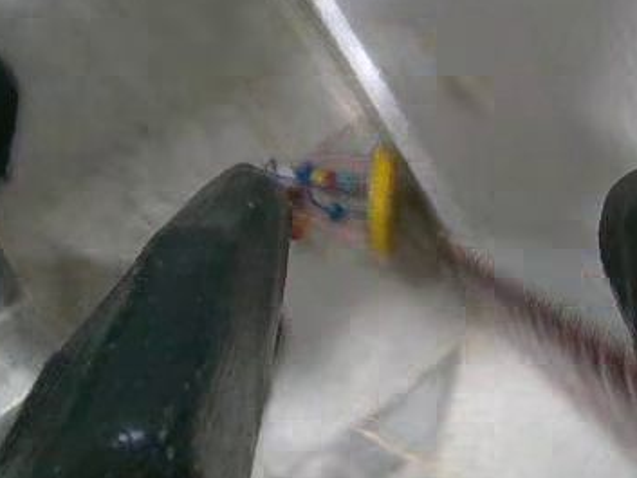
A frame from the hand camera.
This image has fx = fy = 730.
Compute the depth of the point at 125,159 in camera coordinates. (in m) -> It's about 0.652 m away.
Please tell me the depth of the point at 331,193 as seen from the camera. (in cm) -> 63.5 cm or so.
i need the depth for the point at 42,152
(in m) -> Roughly 0.651 m.
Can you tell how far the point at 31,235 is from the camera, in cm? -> The camera is 65.7 cm from the point at 31,235.
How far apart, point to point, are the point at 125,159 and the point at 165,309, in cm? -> Straight line: 61.0 cm.
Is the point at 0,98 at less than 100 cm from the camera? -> Yes
